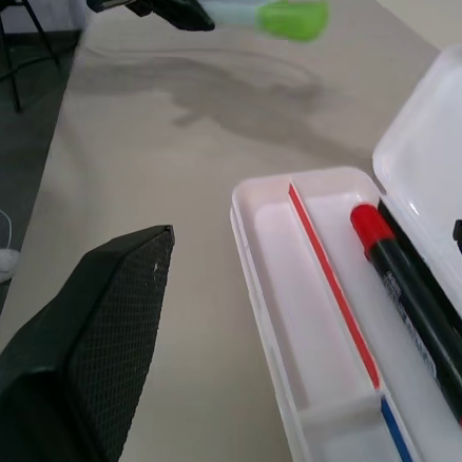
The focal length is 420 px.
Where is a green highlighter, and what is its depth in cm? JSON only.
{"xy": [301, 21], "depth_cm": 25.5}
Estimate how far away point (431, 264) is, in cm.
22.1
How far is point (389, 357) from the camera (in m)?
0.196
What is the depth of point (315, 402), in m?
0.175
